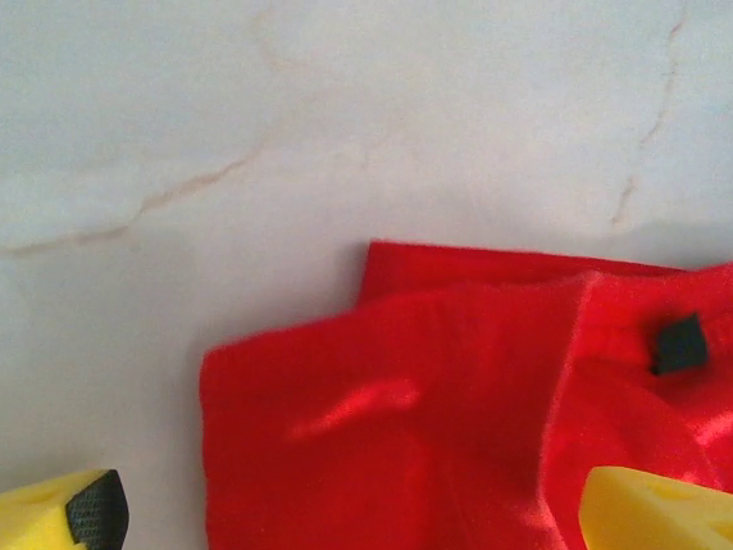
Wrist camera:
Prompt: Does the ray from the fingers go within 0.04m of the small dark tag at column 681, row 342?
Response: nope

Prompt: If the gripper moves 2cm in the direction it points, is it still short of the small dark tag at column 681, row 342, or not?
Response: yep

